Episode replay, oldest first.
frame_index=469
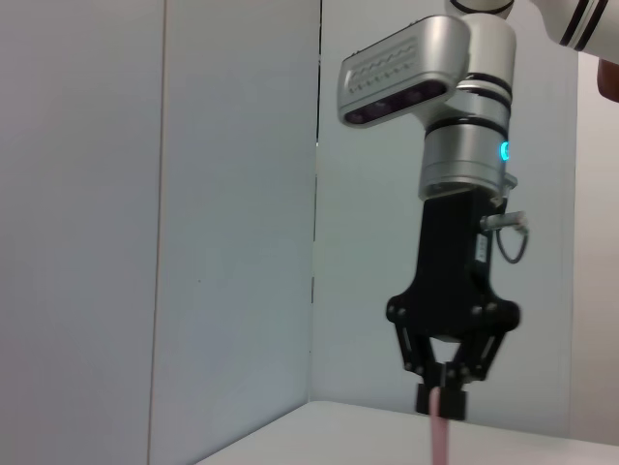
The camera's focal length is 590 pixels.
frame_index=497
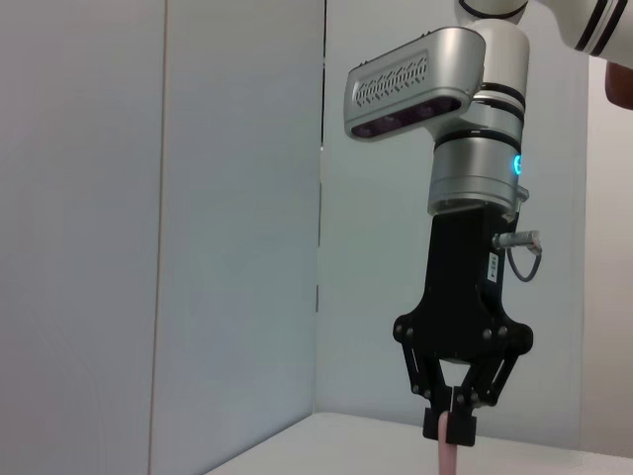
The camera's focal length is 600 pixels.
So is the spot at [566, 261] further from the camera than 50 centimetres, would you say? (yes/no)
Yes
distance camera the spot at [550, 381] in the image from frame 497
About 85.8 centimetres
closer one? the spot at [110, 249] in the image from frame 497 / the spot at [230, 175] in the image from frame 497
The spot at [110, 249] in the image from frame 497
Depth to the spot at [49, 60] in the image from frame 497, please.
About 50.3 centimetres
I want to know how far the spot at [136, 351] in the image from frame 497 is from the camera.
About 60.1 centimetres
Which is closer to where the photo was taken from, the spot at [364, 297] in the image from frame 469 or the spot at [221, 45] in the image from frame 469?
The spot at [221, 45] in the image from frame 469
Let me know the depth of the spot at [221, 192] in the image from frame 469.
About 73.7 centimetres
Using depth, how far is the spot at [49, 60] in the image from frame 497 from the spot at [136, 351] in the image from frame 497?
About 28.0 centimetres
